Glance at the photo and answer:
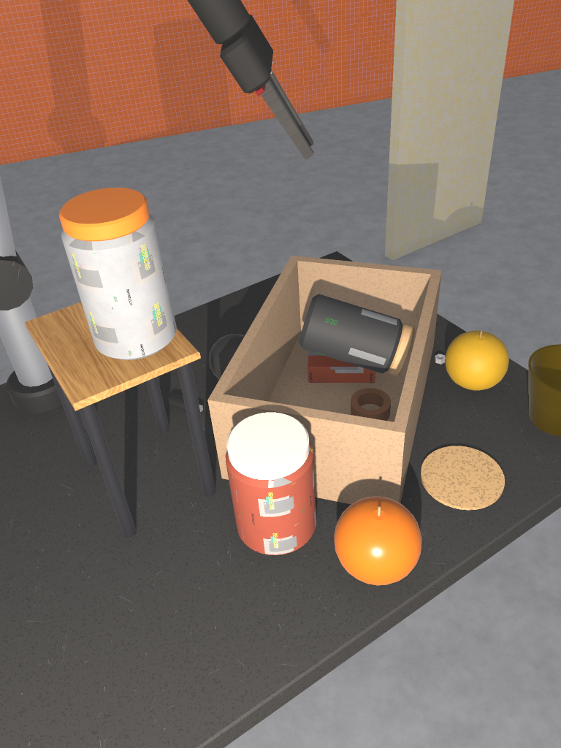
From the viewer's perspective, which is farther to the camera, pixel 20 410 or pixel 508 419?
pixel 20 410

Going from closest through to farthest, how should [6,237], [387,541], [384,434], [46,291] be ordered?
1. [387,541]
2. [384,434]
3. [6,237]
4. [46,291]

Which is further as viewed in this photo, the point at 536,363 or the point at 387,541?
the point at 536,363

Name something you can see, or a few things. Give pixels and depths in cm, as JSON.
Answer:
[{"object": "coaster", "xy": [462, 478], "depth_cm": 70.7}]

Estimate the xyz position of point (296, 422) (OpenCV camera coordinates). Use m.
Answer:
(0.016, 0.046, 0.612)

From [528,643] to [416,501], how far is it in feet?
2.496

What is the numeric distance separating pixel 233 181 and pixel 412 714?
2.473 m

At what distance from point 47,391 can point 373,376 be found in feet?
1.367

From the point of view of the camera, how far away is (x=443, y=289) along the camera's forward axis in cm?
223.0

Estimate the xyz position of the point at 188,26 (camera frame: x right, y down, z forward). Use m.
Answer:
(-0.472, -1.776, 3.300)

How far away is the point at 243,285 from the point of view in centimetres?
233.0

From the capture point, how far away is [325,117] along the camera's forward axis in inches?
144.23

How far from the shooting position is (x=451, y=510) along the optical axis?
0.679 meters

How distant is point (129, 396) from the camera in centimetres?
85.5

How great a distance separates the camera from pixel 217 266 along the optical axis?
2446 mm

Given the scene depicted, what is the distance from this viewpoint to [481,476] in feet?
2.319

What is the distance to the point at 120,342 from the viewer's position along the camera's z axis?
563 millimetres

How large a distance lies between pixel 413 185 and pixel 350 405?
65.64 inches
